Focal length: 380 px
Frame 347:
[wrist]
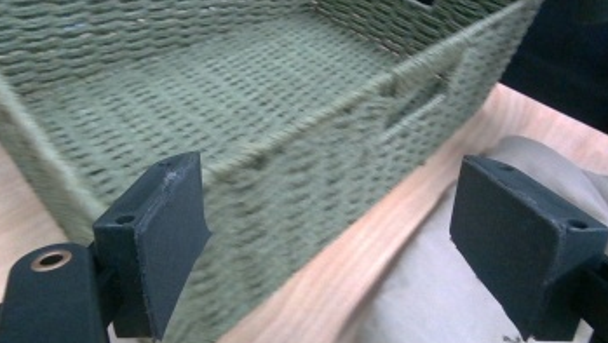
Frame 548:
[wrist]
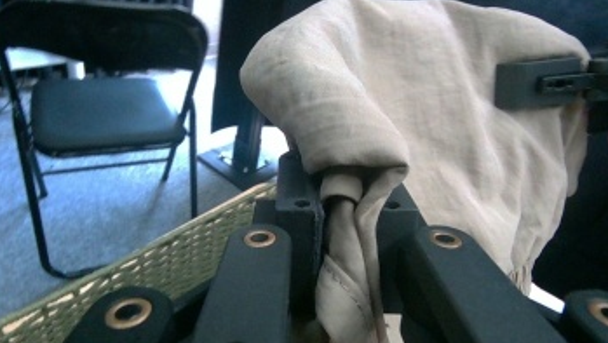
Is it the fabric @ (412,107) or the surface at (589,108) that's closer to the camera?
fabric @ (412,107)

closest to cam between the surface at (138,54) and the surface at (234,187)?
surface at (138,54)

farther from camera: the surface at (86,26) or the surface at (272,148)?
surface at (272,148)

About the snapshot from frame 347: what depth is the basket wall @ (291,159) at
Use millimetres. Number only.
156

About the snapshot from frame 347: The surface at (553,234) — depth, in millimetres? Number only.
70

